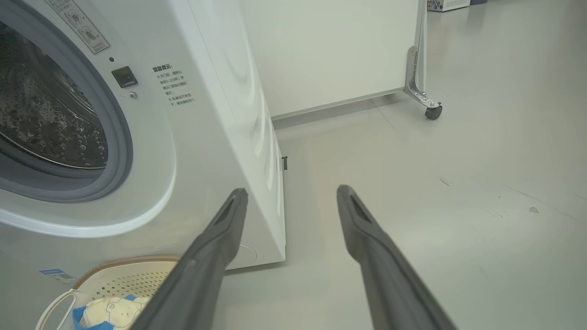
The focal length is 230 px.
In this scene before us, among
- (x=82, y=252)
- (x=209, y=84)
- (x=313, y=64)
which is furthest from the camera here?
(x=313, y=64)

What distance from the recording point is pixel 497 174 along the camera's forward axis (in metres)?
0.588

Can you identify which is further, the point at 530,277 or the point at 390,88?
the point at 390,88

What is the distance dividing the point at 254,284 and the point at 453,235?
1.495 ft

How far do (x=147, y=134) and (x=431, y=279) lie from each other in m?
0.557

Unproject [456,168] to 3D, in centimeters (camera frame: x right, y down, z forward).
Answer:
(46.4, 1.5, 63.4)

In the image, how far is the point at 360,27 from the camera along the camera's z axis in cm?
77.6

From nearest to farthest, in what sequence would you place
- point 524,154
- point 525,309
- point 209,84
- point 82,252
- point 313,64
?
point 209,84 → point 525,309 → point 82,252 → point 524,154 → point 313,64

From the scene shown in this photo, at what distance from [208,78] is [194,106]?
0.036 m

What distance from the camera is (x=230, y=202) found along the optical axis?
0.098m

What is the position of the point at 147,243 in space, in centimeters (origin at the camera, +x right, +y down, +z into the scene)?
(-27.7, 15.3, 42.9)

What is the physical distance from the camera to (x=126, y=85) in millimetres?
260

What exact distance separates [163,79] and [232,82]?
116mm

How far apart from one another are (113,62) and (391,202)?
617mm

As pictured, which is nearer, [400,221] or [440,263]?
[440,263]

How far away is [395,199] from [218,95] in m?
0.520

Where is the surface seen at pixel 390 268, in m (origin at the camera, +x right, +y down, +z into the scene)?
(0.030, 0.032, 0.069)

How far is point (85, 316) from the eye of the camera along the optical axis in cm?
39.8

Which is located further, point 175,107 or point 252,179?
point 252,179

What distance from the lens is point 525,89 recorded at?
0.854 metres

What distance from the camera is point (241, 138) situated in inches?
13.54

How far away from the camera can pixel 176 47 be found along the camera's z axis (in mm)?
225

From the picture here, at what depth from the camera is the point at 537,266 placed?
409 mm
